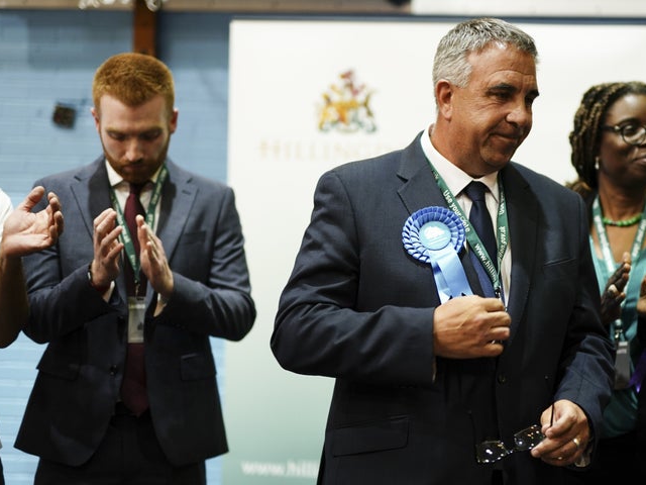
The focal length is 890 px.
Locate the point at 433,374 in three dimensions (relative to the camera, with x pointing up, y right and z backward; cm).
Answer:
(-29, 24, -198)

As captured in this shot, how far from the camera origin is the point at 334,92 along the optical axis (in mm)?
4301

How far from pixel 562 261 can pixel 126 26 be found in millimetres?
3289

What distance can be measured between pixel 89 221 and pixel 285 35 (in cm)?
182

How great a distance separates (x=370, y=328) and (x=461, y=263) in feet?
0.91

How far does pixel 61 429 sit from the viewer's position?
2712 millimetres

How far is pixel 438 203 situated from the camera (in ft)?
7.12

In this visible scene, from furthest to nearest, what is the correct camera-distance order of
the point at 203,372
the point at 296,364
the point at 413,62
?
the point at 413,62
the point at 203,372
the point at 296,364

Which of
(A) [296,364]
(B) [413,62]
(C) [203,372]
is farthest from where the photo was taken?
(B) [413,62]

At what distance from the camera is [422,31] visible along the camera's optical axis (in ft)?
13.9

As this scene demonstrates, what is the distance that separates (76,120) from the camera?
4833mm

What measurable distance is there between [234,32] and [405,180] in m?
2.33

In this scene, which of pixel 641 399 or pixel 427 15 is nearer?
pixel 641 399

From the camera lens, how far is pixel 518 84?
7.16 feet

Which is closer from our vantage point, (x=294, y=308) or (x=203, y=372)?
(x=294, y=308)

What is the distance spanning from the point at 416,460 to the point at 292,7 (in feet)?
10.3

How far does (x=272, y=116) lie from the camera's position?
169 inches

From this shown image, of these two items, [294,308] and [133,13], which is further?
[133,13]

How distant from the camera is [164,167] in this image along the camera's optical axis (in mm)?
3012

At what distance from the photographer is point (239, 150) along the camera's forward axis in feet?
14.1

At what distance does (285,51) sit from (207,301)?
187 cm

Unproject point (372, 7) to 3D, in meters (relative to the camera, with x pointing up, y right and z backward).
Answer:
(1.22, 0.26, -4.64)

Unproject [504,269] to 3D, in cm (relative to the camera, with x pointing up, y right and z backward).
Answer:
(-7, 44, -219)
